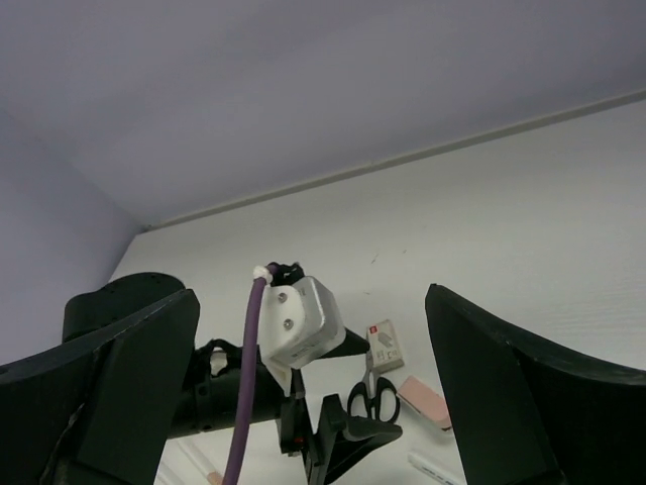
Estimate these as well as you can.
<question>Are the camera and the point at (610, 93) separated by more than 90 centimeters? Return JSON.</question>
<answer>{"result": false}</answer>
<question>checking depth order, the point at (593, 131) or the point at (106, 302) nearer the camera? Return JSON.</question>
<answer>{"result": "point at (106, 302)"}</answer>
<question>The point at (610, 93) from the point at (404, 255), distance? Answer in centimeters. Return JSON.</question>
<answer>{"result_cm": 36.7}</answer>
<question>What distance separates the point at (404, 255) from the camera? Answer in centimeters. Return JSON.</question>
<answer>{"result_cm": 52.9}</answer>
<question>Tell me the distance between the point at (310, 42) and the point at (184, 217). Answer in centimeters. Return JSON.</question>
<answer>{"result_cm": 53.1}</answer>
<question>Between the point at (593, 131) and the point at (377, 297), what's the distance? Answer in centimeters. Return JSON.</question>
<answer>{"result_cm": 35.2}</answer>
